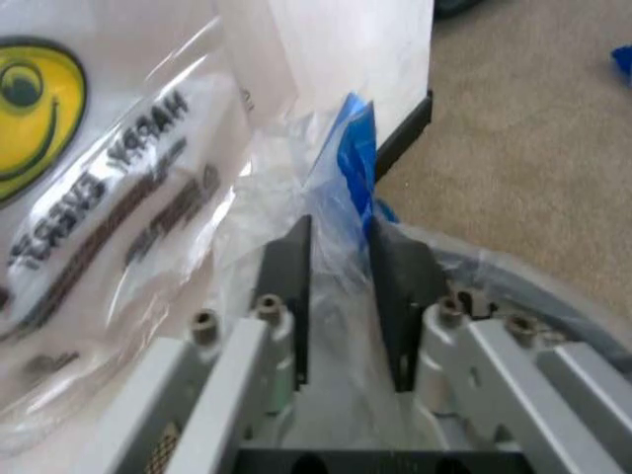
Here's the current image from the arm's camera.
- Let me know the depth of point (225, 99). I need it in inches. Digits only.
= 12
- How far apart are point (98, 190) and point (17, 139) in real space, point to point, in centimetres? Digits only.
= 5
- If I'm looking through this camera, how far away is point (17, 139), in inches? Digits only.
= 8
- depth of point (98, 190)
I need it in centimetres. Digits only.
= 25
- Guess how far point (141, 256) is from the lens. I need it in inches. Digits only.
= 11
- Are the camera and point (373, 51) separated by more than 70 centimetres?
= No
